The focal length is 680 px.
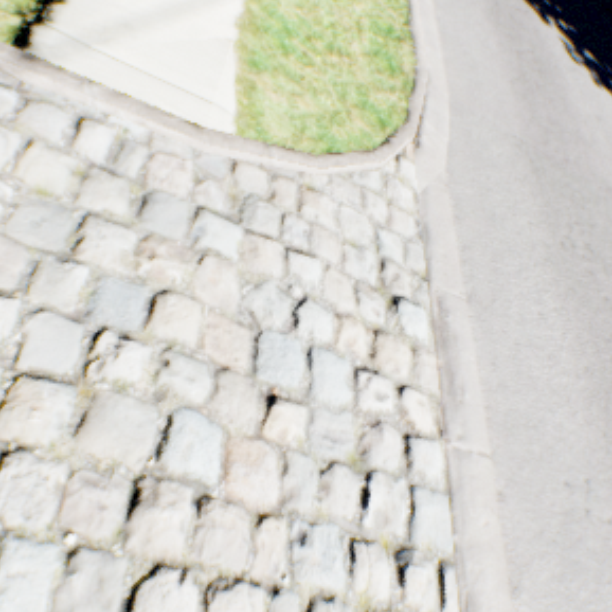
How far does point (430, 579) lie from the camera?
3407 mm

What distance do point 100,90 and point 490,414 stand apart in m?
3.21

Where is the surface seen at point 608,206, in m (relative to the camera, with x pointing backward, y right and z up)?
(-7.90, 3.56, 1.16)

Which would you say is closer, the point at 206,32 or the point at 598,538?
the point at 598,538

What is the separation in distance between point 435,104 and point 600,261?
2313 mm

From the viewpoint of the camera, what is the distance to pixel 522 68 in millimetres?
9195

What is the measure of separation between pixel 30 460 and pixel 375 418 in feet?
6.20

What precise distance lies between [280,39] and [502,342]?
313cm

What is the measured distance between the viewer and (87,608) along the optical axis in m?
2.49

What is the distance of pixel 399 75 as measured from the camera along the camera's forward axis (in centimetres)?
666

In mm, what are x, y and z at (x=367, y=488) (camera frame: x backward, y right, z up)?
(-3532, 327, -960)

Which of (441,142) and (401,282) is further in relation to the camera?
(441,142)

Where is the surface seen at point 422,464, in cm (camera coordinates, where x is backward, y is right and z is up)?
(-384, 67, -91)

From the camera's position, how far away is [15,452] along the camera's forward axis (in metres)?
2.71

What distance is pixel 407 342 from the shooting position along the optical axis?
4.41 meters

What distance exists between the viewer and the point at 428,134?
21.1 feet

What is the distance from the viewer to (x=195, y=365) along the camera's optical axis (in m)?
3.39

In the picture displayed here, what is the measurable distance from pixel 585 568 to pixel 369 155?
334 centimetres

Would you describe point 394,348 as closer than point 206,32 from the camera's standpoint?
Yes

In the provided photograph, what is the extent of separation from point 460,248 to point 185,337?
2852mm

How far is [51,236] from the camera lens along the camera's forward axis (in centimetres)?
344

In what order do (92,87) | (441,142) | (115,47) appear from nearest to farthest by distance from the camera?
(92,87) < (115,47) < (441,142)

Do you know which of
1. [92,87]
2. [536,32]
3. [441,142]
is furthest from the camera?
[536,32]
